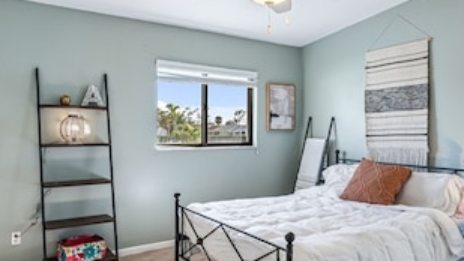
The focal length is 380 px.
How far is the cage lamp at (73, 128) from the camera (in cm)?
372.5
